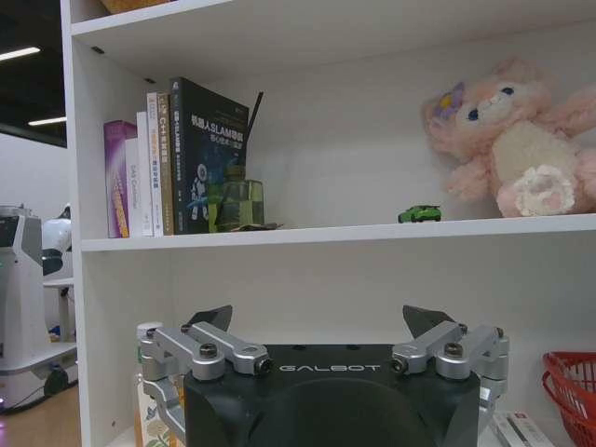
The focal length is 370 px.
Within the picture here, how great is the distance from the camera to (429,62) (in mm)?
676

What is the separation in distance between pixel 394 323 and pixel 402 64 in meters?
0.488

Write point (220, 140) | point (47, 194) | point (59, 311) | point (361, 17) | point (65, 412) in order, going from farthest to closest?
1. point (47, 194)
2. point (59, 311)
3. point (65, 412)
4. point (220, 140)
5. point (361, 17)

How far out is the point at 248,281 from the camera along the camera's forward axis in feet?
2.525

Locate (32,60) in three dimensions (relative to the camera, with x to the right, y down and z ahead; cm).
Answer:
(-389.1, -244.4, 537.0)

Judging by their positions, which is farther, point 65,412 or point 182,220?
point 65,412

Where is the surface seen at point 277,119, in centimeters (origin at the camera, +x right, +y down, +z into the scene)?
(-4.3, -22.0, 75.0)

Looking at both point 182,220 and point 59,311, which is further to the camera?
point 59,311

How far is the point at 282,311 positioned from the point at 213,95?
438 mm

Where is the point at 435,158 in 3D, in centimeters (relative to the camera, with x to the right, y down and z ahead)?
(25.1, -12.7, 67.6)

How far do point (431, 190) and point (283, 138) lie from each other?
0.306 metres

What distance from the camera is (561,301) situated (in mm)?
627

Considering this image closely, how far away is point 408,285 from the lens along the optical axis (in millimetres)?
689

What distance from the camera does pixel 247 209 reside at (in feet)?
2.077

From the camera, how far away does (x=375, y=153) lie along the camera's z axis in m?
0.703

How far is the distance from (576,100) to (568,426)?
0.493 meters

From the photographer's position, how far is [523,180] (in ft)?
1.552

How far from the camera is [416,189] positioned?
2.246 ft

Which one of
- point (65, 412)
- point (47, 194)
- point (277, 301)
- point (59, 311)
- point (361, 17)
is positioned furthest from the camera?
point (47, 194)

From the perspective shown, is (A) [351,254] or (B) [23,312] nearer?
(A) [351,254]

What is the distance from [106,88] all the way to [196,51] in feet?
0.570

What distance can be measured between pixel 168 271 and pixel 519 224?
666mm

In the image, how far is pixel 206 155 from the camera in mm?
652
